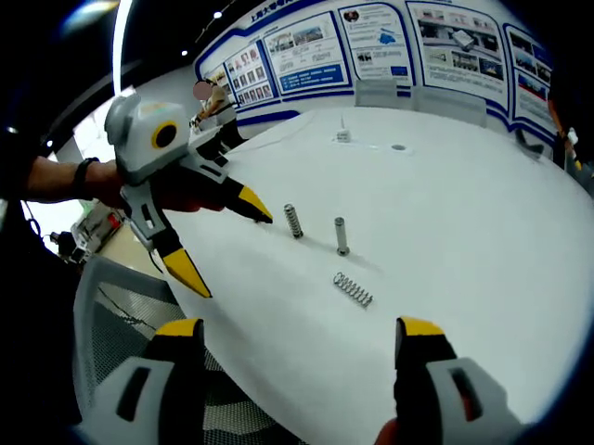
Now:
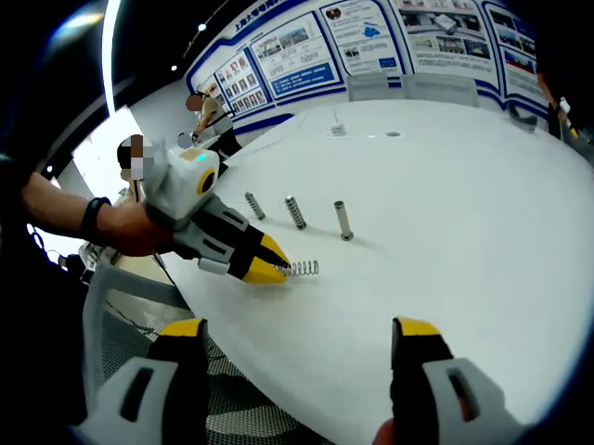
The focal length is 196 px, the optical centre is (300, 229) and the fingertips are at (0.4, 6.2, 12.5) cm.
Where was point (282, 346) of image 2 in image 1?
[275, 353]
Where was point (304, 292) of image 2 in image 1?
[298, 301]
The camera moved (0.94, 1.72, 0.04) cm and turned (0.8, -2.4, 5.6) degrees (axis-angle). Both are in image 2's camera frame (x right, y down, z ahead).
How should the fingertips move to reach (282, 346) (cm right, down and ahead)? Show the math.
Match in image 1: (275, 353)
Lens distortion: too large to triangulate
Estimated depth ~ 18.1 cm
Right of the camera ~ -1.9 cm
Down from the camera ~ 12.4 cm
Offset = (right, down, depth) - fingertips = (-1.9, 12.4, 18.1) - (0.4, 6.2, 12.5) = (-2.3, 6.2, 5.6) cm
Would closing now pinch that exact spot? no
